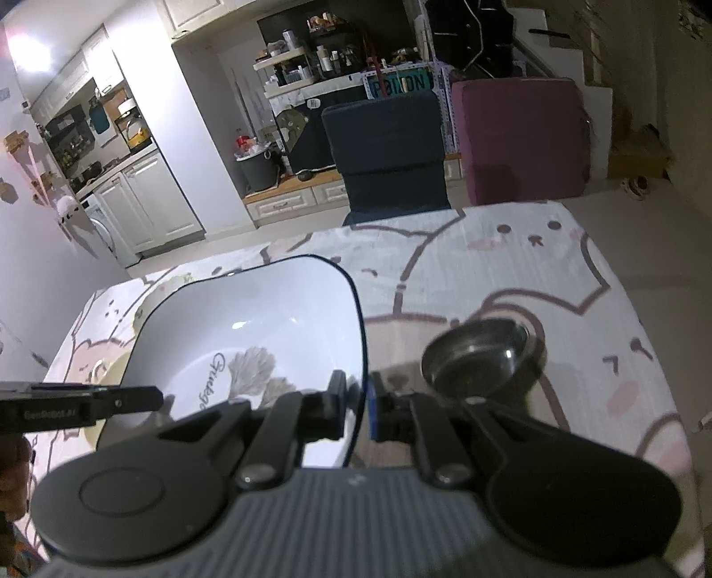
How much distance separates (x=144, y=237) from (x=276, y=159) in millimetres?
1433

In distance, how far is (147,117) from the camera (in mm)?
1664

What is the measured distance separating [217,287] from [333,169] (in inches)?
82.02

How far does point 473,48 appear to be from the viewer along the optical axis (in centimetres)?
130.2

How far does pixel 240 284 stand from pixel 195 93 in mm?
2168

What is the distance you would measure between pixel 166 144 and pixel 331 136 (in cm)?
156.8

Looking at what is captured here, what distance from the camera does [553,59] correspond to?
127.1 cm

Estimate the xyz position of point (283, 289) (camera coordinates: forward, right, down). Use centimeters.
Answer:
(20.0, -4.5, -0.8)

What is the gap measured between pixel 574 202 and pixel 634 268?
0.644 metres

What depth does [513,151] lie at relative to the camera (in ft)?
5.049

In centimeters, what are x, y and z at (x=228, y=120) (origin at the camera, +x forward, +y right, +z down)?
(198.8, -91.7, -130.1)

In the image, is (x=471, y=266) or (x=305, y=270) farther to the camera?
(x=471, y=266)

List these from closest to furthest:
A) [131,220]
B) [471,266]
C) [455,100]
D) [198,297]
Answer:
[198,297] → [471,266] → [455,100] → [131,220]

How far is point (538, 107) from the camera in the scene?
136.2cm

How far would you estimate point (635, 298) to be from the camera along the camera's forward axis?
1.137m

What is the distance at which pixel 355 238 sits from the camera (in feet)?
1.844

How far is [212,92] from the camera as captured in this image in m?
1.800

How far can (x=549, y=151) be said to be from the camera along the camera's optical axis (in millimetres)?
1530

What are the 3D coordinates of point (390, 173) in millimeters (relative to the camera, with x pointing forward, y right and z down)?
(1108, 122, -458)

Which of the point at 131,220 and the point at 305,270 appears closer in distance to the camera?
the point at 305,270

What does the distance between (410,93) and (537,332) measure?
89.2cm

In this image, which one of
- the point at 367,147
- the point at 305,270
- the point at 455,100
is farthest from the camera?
the point at 455,100

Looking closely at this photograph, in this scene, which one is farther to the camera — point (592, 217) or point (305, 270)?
point (592, 217)
